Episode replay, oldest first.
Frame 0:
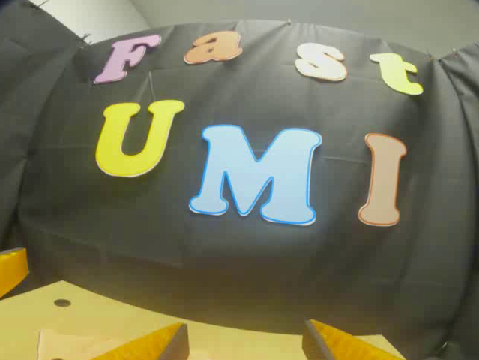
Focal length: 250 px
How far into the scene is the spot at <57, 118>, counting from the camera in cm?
82.9 cm
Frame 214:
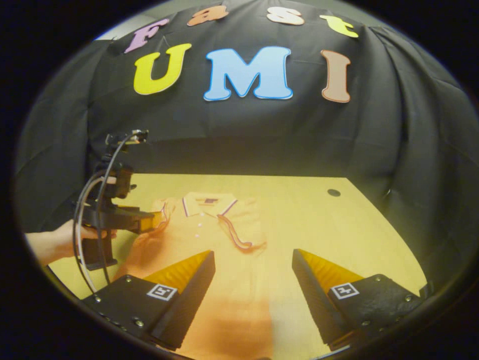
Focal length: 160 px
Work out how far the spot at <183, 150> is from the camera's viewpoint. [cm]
65.8 cm
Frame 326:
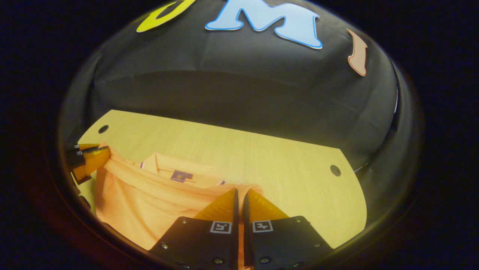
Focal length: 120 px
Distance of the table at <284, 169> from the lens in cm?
26.7 cm
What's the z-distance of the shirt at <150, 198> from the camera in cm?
13.6 cm
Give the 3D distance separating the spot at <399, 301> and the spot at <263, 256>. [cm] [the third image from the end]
46.0 cm
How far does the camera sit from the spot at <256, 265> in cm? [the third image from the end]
59.8 cm
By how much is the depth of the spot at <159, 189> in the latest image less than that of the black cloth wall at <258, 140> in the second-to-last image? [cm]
46.0 cm
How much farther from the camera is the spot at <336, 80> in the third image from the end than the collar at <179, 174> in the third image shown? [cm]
50.9 cm
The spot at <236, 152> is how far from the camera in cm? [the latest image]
28.6 cm
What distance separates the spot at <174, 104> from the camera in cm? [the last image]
32.8 cm
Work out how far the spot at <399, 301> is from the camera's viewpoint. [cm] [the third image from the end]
51.1 cm
